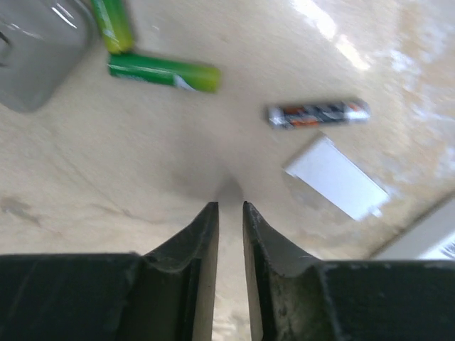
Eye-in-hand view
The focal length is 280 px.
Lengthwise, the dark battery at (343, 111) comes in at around 48 millimeters.
